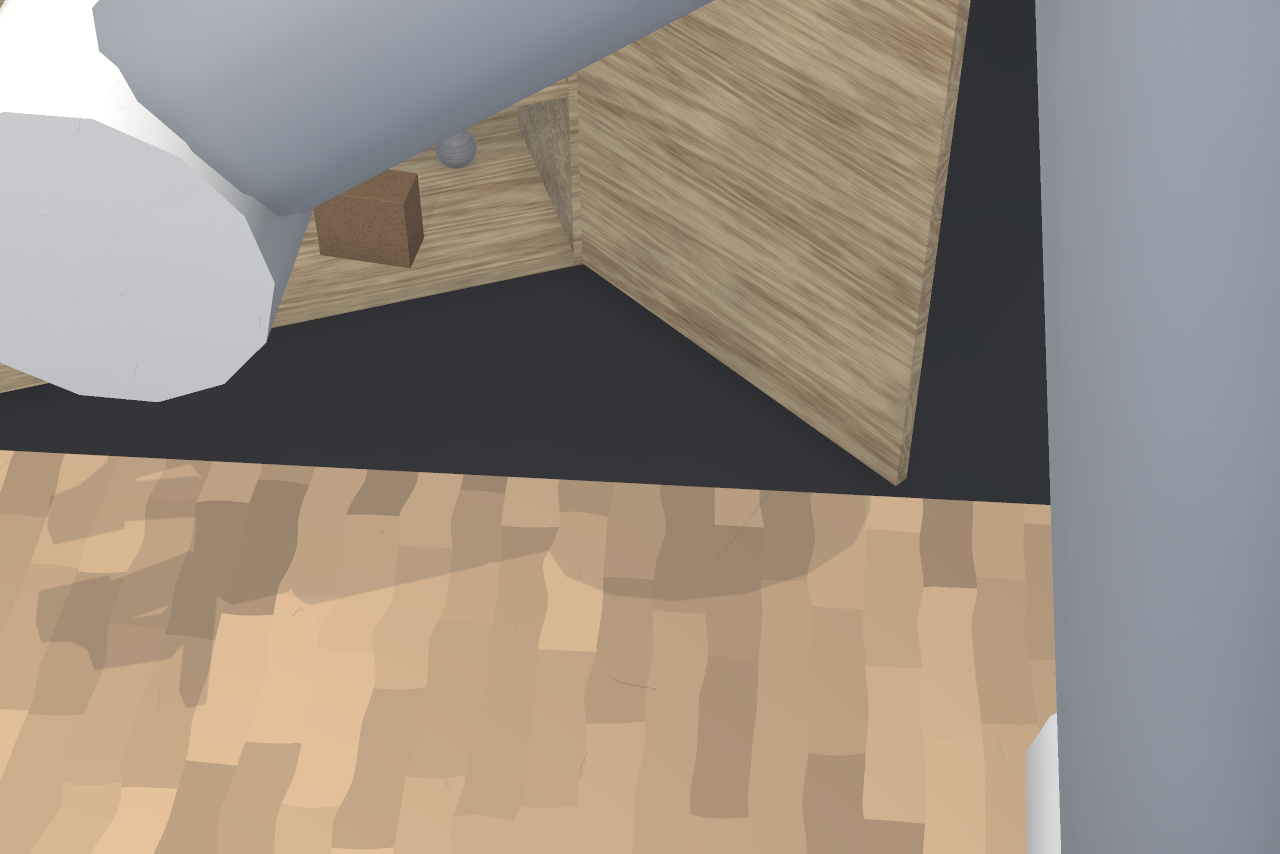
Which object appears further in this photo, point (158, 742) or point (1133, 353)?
point (158, 742)

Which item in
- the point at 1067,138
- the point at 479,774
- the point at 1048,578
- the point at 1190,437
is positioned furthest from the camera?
the point at 1048,578

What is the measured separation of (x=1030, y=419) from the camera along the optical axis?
1.871m

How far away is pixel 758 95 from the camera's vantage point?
1671mm

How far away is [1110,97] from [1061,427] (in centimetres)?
9.8

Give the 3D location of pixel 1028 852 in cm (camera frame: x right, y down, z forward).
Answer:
(11.3, 12.4, 59.9)

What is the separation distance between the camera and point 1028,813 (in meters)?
0.608

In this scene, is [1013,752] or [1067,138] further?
[1013,752]

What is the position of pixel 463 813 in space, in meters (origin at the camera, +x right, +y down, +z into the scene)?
(-0.067, 0.147, 0.784)

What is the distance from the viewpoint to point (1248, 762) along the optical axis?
482 millimetres

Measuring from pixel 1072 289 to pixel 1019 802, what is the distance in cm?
42.4

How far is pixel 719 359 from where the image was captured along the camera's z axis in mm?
1920

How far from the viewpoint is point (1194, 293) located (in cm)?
38.1

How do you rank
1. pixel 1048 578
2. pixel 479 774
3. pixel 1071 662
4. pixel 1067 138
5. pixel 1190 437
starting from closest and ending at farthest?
1. pixel 1067 138
2. pixel 1190 437
3. pixel 1071 662
4. pixel 479 774
5. pixel 1048 578

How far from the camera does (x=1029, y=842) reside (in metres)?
0.601

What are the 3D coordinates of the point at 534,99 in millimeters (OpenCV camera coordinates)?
(-95, -296, 1861)

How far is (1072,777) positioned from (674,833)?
0.276 m

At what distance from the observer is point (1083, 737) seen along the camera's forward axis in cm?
50.5

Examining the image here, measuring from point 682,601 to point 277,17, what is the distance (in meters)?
0.472

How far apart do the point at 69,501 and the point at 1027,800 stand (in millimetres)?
467

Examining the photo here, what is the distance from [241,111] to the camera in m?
0.439

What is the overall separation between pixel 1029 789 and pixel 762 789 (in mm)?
193

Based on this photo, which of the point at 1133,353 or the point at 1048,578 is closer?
the point at 1133,353
